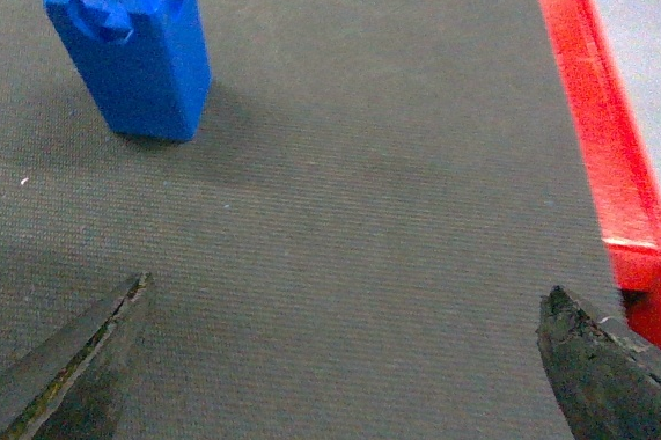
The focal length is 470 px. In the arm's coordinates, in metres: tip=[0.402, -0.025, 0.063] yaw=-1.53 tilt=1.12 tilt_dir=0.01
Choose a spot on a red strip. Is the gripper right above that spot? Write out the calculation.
Red strip: at (584, 58)
Spot straight below the gripper: (306, 372)
Offset right in the picture ≈ 0.178 m
Offset up in the picture ≈ 0.195 m
Picture right, in the arm's axes = (cos(yaw), sin(yaw)) = (cos(-1.53), sin(-1.53)) = (0.041, -0.999)
Picture up, in the arm's axes = (-sin(yaw), cos(yaw)) = (0.999, 0.041)
Move = offset right × picture right + offset up × picture up = 0.178 × (0.041, -0.999) + 0.195 × (0.999, 0.041) = (0.202, -0.170) m
Goal = tip + move = (0.402, -0.025) + (0.202, -0.170) = (0.604, -0.195) m
Distance to move = √(0.202² + (-0.170)²) = 0.264 m
Lined up (within 0.02 m)? 0.264 ≥ 0.02, so no
